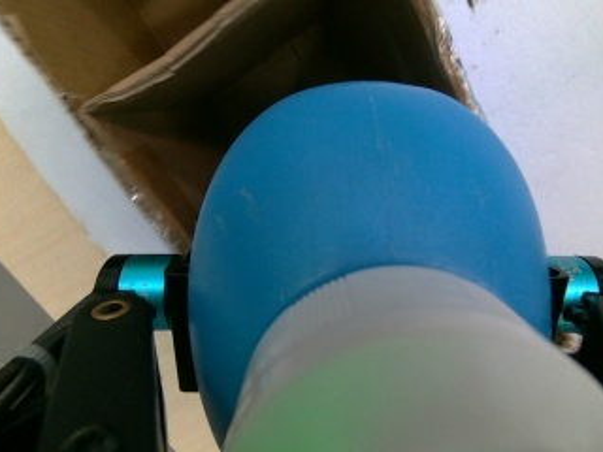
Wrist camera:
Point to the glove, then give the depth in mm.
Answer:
The camera can't see the glove from here.
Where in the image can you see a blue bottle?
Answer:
column 362, row 217
